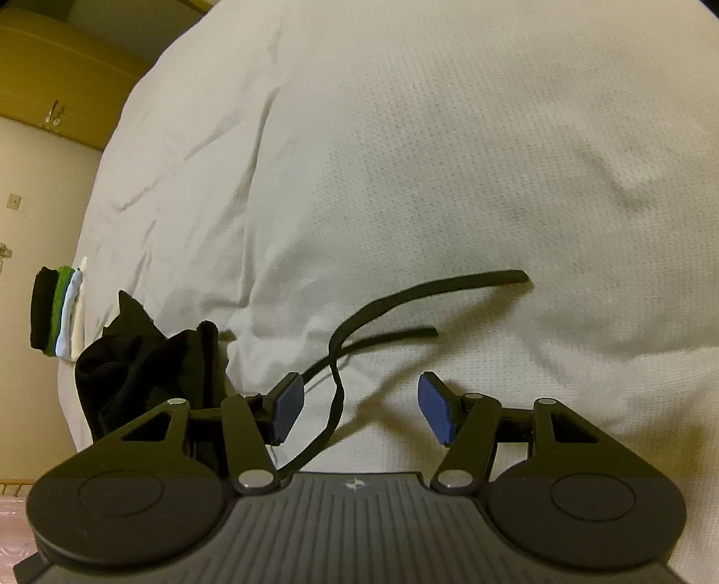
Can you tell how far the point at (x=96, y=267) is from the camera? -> It's about 67.7 cm away.
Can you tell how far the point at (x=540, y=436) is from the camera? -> It's about 6.9 cm away.
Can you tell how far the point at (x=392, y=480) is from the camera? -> It's about 5.8 cm away.
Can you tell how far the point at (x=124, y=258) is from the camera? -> It's about 55.0 cm away.
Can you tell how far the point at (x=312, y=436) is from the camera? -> It's about 21.9 cm away.
